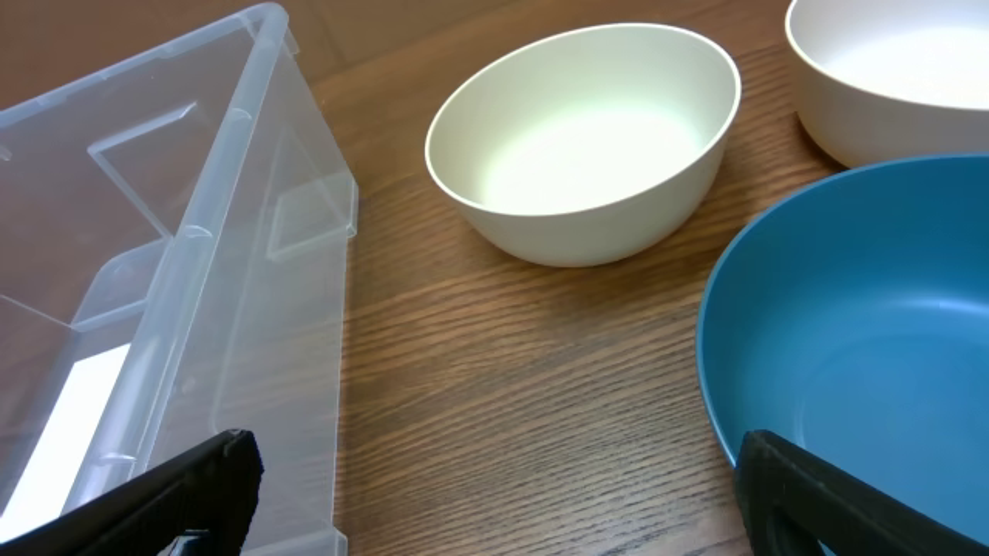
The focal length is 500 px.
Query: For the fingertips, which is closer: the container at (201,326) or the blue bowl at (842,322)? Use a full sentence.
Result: The jaws are nearer to one of the container at (201,326) and the blue bowl at (842,322), namely the container.
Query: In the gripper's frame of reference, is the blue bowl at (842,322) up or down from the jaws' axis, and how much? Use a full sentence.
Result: For the arm to point straight at the blue bowl at (842,322), its up/down shift in the end effector's frame is 3.5 cm down.
